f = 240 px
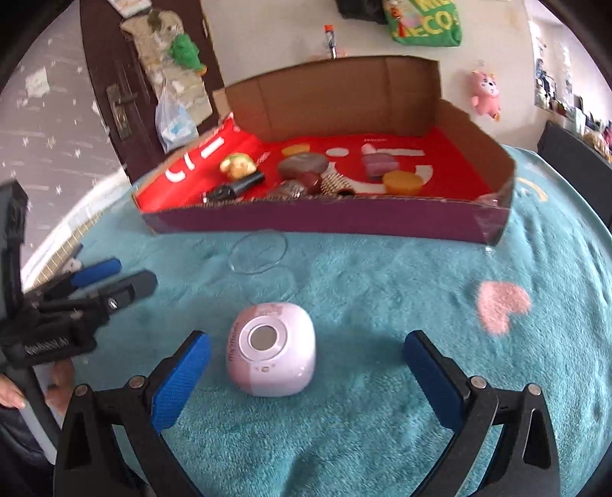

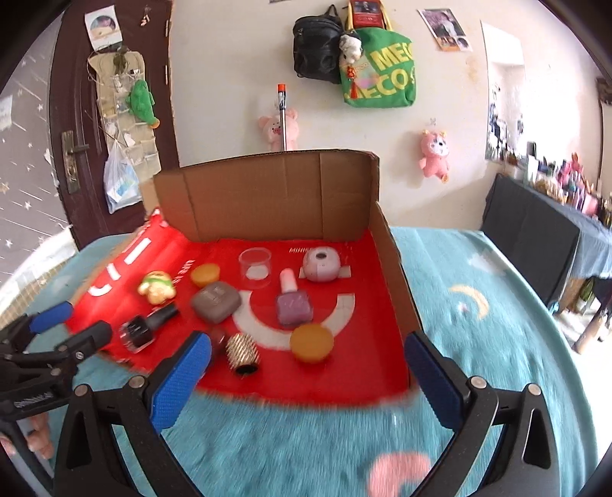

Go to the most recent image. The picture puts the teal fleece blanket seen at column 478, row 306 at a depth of 22.7 cm.
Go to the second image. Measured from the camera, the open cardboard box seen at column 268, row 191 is 32.0 cm away.
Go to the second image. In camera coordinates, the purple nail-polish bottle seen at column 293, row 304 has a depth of 22.5 cm.
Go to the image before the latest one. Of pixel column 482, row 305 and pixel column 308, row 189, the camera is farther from pixel column 308, row 189.
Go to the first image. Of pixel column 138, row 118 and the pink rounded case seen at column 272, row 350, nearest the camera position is the pink rounded case seen at column 272, row 350.
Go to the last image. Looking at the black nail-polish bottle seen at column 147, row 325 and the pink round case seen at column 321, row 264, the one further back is the pink round case.
